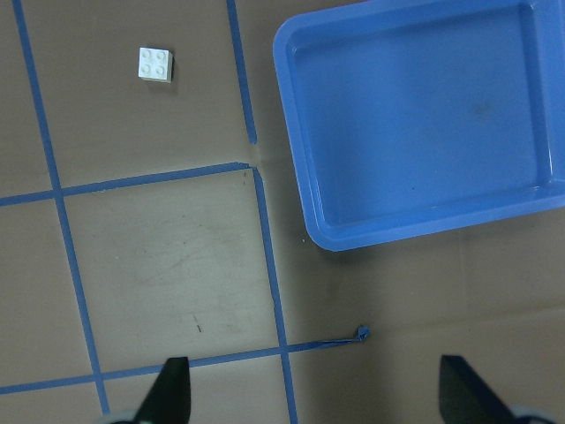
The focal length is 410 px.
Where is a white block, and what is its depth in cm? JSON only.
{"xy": [155, 62], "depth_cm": 45.7}
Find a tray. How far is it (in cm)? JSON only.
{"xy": [425, 109], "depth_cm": 48.7}
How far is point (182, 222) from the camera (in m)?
0.500
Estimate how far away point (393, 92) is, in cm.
48.3
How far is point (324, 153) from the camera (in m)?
0.491
